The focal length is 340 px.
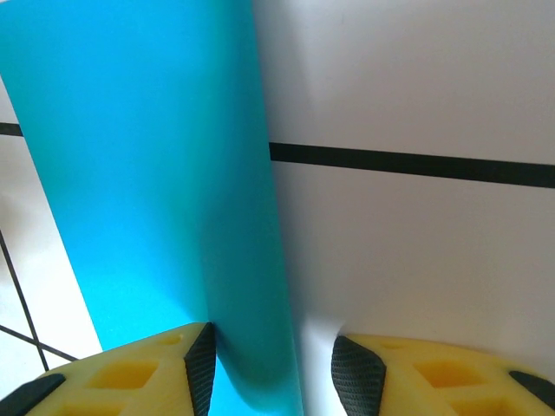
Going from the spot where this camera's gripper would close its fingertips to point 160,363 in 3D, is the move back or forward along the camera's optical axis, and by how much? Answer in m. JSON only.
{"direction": "back", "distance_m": 0.025}

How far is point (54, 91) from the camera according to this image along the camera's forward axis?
0.080m

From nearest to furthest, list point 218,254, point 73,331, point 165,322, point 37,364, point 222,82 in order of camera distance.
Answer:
point 222,82 → point 218,254 → point 165,322 → point 73,331 → point 37,364

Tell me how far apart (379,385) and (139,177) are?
6.9 cm

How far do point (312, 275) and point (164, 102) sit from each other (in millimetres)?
47

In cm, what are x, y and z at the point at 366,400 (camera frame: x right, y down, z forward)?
(1.9, 4.0, 7.3)

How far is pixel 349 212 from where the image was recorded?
0.215 ft

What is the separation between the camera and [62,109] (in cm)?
8.1

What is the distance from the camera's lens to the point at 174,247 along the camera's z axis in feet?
0.285

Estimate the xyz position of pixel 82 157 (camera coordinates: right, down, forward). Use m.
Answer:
(-0.049, -0.014, 0.085)

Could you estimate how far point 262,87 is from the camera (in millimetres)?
63

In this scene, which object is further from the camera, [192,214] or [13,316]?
[13,316]

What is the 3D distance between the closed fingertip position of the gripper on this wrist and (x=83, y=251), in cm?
6.7

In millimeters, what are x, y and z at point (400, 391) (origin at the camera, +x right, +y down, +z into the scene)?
(23, 33, 63)

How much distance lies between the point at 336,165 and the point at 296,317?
0.039m

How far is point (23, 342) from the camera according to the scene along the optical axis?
15.1 centimetres

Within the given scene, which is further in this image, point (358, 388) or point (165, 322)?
point (165, 322)

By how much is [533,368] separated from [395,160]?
47 millimetres

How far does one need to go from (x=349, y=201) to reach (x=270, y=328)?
0.038 meters

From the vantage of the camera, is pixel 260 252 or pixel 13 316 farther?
pixel 13 316

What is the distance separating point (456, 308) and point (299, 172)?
0.129 feet

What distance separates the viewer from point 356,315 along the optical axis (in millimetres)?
74

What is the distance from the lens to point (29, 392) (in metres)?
0.060

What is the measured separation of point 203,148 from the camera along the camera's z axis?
0.067 metres

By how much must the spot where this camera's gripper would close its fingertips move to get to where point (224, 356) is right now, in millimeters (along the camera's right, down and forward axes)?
(-17, 6, 2)

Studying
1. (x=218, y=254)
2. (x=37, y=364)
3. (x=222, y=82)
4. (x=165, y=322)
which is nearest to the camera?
(x=222, y=82)

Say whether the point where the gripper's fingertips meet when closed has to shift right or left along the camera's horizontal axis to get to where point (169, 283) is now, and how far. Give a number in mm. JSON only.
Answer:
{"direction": "left", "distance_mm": 32}
